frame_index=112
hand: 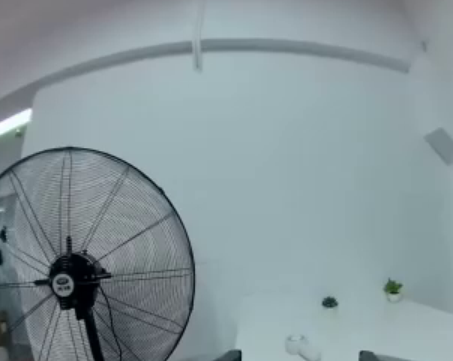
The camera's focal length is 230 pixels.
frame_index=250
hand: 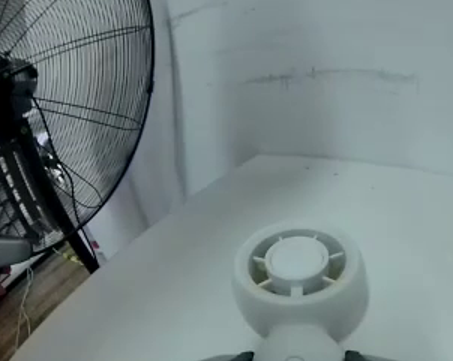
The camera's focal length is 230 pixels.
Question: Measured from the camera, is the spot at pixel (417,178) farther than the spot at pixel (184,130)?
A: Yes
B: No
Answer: B

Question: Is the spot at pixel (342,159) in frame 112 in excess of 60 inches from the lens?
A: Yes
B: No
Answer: B

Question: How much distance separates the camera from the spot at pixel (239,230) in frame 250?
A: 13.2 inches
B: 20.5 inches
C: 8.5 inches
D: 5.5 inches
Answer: C

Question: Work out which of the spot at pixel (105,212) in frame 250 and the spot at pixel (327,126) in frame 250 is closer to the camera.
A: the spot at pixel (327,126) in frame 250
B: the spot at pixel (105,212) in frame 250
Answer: A

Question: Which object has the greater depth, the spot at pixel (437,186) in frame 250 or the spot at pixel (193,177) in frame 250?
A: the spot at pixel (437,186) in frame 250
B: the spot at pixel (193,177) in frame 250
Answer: B

